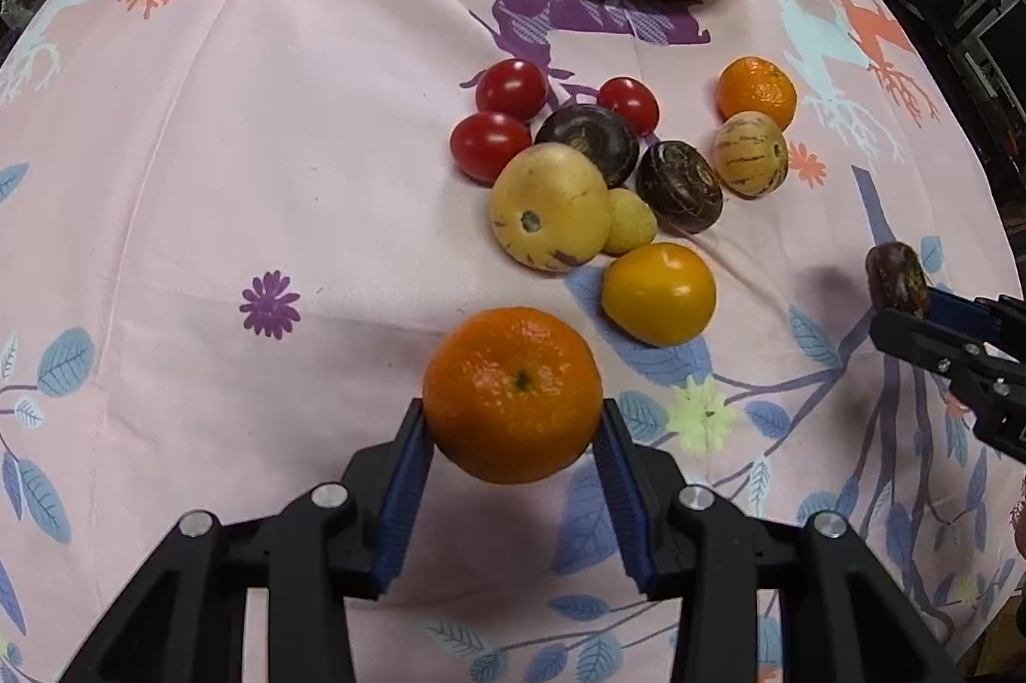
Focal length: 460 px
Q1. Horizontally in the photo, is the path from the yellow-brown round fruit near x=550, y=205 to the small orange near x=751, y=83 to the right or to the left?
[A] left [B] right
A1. B

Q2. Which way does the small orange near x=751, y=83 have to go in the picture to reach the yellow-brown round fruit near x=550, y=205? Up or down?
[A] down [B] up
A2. A

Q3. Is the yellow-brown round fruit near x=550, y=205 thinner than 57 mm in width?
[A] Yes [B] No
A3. A

